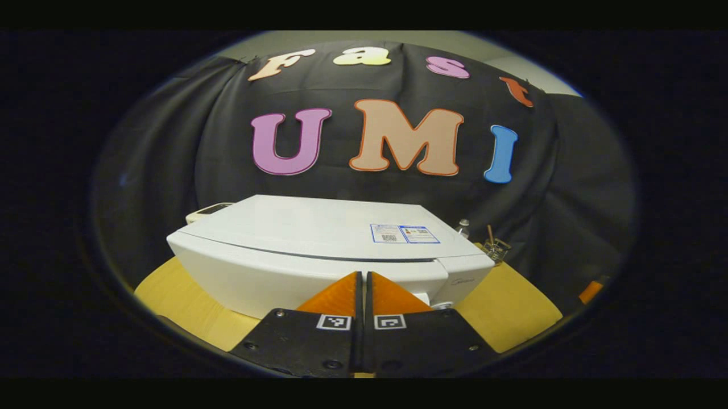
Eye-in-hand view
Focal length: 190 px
1. how far away is the surface at (224, 258) from the surface at (515, 222)
Use cm.
96.5
2. How far is the surface at (478, 289) from where the picture was taken, in cm?
36.6
3. Estimate depth: the surface at (401, 261). Use cm.
16.7
4. Depth estimate for the surface at (280, 220), please. Use cm.
23.1
5. Find the depth of the surface at (290, 270). Use cm.
13.2
6. I'd like to know which is nearer the camera: the surface at (515, 222) or the surface at (224, 258).
surface at (224, 258)
7. Depth to the surface at (282, 106), please. Use cm.
48.2
8. Let me check the distance from the surface at (478, 289) to the surface at (282, 106). Use cm.
87.6
